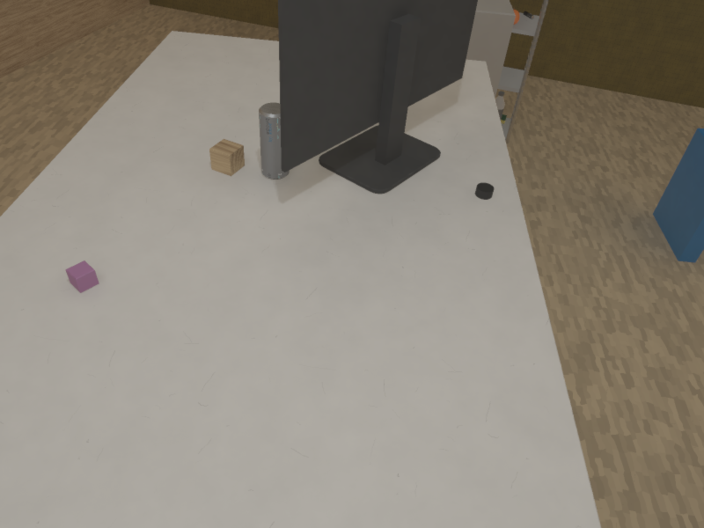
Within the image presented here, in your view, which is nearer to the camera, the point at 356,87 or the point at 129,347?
the point at 129,347

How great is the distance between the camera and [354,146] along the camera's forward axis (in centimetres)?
115.9

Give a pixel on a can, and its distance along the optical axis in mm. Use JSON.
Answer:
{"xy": [270, 141], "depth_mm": 1009}

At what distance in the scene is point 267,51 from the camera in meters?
1.528

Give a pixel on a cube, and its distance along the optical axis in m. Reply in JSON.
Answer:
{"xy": [227, 157], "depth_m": 1.039}

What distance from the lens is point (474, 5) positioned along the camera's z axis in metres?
1.144

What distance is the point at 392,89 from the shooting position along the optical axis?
39.73 inches

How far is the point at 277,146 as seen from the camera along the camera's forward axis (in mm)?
1017

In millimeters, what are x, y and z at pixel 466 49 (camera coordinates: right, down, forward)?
(246, -459, 1206)

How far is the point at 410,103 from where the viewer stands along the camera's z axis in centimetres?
112.9

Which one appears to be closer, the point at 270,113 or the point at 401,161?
the point at 270,113

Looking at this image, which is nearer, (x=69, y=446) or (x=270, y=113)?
(x=69, y=446)

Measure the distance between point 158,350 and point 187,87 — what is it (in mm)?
803

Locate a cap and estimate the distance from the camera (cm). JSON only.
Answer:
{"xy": [484, 191], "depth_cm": 105.3}

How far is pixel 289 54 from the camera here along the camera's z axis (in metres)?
0.801

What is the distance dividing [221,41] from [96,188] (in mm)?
736

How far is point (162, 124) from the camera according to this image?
3.919 feet

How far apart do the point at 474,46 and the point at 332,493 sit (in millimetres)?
1506

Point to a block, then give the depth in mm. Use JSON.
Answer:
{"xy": [82, 276], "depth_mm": 801}

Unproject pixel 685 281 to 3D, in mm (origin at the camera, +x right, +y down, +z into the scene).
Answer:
(1282, 66, 2169)

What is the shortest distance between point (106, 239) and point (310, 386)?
0.435 meters
